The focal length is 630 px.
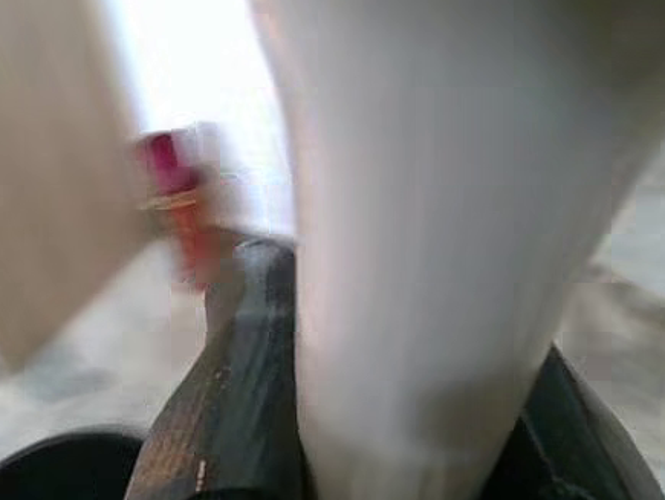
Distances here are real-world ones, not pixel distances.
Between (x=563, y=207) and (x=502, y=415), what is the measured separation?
0.021 metres

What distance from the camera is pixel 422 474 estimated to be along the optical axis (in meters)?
0.059

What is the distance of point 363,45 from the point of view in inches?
1.79

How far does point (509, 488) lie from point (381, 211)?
31mm

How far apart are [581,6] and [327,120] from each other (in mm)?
20

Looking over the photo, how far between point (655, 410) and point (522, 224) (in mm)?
991

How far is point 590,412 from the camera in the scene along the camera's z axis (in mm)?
62

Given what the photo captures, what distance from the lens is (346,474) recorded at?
61 millimetres

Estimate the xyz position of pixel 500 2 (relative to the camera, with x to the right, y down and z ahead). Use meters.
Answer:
(0.012, -0.017, 0.043)

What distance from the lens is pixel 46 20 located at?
0.934 meters

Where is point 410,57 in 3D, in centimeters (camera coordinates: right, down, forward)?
(0.6, -1.4, 4.5)

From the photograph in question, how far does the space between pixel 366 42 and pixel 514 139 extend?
0.013 metres

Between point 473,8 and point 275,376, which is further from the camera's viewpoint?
point 275,376

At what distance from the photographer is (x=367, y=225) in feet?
0.171

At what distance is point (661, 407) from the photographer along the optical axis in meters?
0.903

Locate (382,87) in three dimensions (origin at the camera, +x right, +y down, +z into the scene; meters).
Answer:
(0.004, -0.012, 0.046)

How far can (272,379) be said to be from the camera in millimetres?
63

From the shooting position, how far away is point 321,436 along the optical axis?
0.060 m
